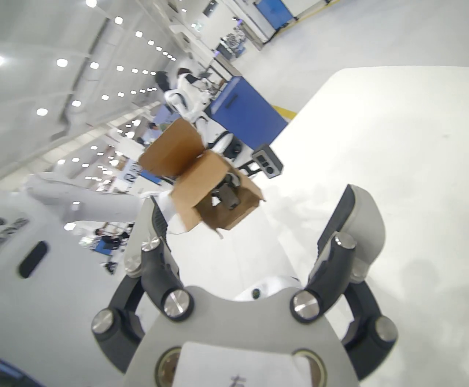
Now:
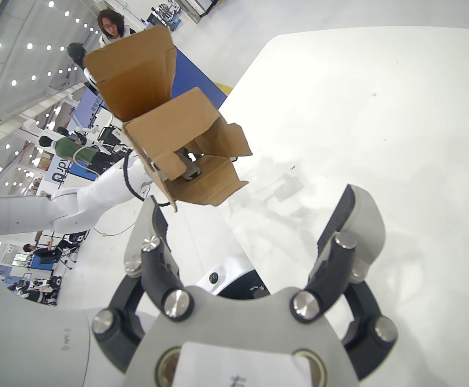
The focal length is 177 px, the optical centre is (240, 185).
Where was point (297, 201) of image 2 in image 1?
hidden
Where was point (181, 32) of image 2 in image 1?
[245, 58]
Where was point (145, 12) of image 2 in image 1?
[215, 41]
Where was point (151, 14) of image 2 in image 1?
[219, 43]
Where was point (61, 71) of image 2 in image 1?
[142, 90]
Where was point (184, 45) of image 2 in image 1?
[246, 70]
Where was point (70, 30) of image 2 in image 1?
[153, 56]
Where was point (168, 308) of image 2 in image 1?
on the gripper
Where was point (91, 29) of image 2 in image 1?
[170, 56]
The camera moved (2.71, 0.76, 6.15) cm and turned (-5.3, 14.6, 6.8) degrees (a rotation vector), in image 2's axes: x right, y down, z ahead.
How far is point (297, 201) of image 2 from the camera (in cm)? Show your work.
Same point in image 1: hidden, so can't triangulate
Depth ≈ 35.3 cm
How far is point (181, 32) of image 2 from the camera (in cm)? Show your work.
Same point in image 1: (245, 58)
Lens distortion: too large to triangulate
Depth ≈ 521.8 cm
